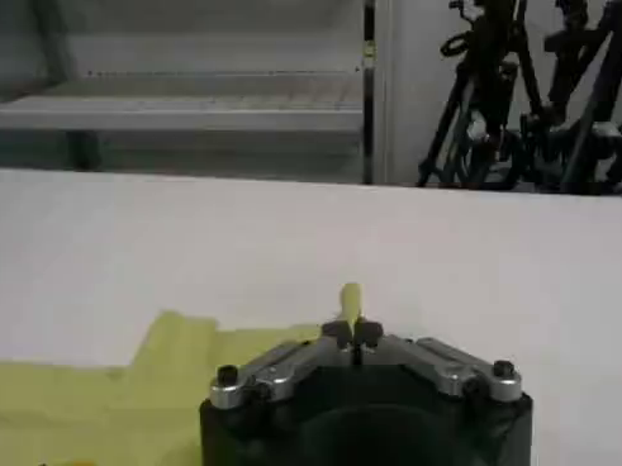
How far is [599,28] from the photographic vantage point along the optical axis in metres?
0.792

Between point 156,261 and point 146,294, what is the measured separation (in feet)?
0.119

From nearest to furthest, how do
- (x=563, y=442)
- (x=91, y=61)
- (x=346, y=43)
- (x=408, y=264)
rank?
(x=563, y=442) → (x=408, y=264) → (x=346, y=43) → (x=91, y=61)

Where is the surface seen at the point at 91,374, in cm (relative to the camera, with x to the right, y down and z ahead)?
(-10.4, 6.7, 20.6)

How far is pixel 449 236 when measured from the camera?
0.949 ft

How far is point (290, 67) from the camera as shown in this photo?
45.02 inches

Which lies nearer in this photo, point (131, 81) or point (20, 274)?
point (20, 274)

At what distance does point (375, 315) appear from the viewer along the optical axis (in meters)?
0.225

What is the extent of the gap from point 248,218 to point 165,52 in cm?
104.7

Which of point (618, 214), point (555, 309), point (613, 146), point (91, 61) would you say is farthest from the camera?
point (91, 61)

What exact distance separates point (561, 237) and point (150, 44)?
121.5 cm

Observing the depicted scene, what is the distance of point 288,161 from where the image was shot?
48.82 inches

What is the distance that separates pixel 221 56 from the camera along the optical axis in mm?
1164

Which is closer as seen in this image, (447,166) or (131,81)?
(447,166)

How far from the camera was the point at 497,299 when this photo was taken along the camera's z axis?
0.748ft

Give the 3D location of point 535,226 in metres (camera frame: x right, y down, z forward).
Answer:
(0.163, -0.005, 0.292)

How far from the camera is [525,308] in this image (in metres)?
0.220

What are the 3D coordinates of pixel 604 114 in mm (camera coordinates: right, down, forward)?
(644, -260, 871)

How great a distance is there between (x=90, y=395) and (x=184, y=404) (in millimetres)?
45

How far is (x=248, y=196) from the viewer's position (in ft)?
1.189

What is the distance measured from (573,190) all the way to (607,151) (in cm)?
11.9

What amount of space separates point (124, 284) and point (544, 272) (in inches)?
10.18
